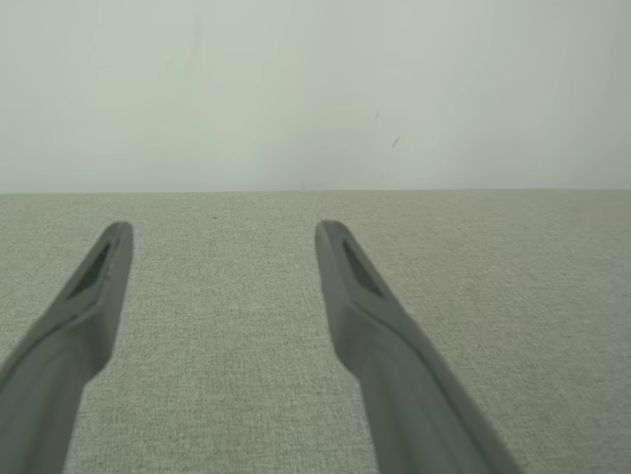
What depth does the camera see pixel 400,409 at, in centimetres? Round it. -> 7 centimetres
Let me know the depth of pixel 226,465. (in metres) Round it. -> 0.21 metres
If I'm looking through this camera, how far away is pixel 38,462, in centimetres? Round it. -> 6 centimetres
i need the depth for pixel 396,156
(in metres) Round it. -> 0.62 metres
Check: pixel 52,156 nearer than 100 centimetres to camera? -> yep
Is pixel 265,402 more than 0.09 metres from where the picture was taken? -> yep
